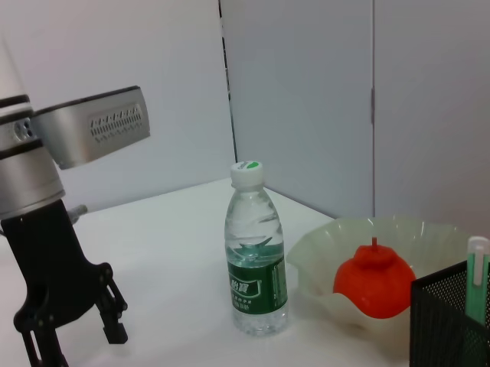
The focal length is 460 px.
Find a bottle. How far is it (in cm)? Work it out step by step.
Position in the image: (256, 261)
Endpoints: (248, 161), (261, 335)
Size in pixels = sqrt((261 - 248)^2 + (335 - 161)^2) = 174 px
Physical size: about 18.2 cm
Depth = focal length * physical size / size in pixels = 460 * 18.2 / 174 = 48.1 cm
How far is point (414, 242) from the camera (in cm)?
57.9
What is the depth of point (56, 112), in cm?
33.4
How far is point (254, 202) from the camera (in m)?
0.45
